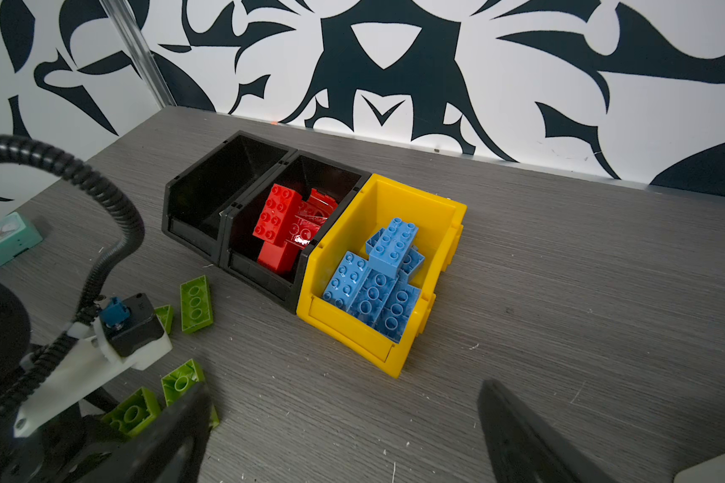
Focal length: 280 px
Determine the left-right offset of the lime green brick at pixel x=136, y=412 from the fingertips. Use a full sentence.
The lateral move that lines the hand up with the lime green brick at pixel x=136, y=412 is 20 cm to the left.
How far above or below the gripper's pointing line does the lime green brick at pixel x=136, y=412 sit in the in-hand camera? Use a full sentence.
Aligning the fingers with the lime green brick at pixel x=136, y=412, as seen in the wrist camera, takes a vertical move of 18 cm down.
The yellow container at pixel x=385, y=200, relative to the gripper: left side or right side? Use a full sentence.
For alignment with the yellow container, the direction of travel is right.
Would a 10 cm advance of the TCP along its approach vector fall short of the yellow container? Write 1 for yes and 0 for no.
1
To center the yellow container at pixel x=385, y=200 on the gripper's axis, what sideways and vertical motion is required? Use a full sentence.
The in-plane displacement from the gripper axis to the yellow container at pixel x=385, y=200 amounts to 5 cm to the right and 4 cm down.
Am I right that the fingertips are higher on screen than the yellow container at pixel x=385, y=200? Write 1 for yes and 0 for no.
0.
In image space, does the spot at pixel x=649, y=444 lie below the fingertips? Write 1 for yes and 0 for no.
1.
